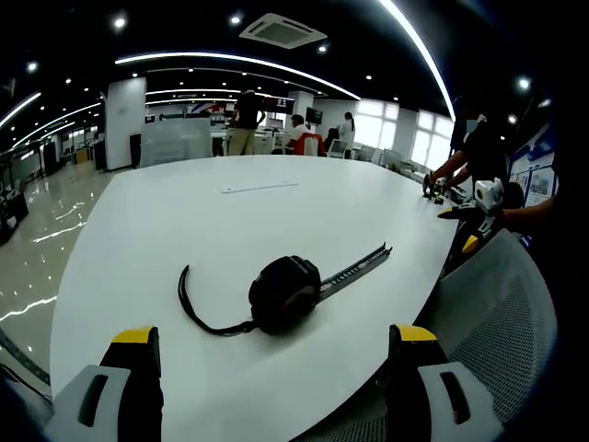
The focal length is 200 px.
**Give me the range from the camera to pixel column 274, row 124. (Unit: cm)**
around 543.7 centimeters

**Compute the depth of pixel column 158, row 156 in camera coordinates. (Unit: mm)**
around 988 millimeters

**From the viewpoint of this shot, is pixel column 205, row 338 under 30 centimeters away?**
yes

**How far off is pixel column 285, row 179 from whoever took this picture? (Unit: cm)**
around 74.6 centimeters

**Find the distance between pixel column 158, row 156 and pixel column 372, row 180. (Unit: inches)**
around 51.1 inches

